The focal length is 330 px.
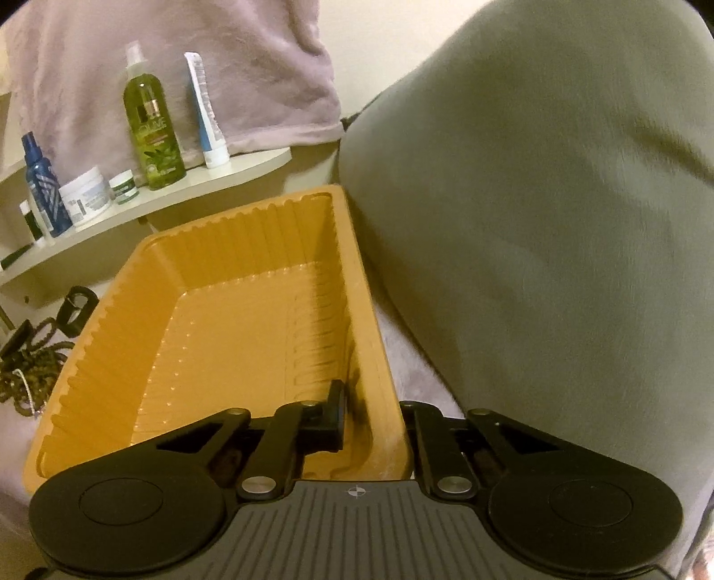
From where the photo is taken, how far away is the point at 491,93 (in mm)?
124

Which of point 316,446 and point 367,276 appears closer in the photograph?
point 316,446

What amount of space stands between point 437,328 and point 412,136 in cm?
12.0

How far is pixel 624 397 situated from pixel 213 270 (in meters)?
0.323

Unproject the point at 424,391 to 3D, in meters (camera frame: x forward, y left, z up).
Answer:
(0.205, -0.043, -0.054)

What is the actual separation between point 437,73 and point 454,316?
0.144 meters

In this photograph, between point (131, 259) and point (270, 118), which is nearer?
point (131, 259)

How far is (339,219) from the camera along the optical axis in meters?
0.236

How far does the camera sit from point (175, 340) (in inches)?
9.63

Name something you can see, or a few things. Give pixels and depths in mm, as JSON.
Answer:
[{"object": "grey cushion", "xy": [536, 223], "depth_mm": 123}]

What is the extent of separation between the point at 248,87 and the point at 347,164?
6.20 inches

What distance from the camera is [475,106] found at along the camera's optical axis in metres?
0.136

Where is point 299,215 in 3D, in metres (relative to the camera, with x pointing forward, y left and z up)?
(0.288, 0.051, 0.081)

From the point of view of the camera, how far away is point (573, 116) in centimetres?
9.4

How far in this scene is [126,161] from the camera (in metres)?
0.315

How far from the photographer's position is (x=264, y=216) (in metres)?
0.285

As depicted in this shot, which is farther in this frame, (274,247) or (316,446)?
(274,247)

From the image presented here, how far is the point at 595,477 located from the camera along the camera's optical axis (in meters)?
0.048
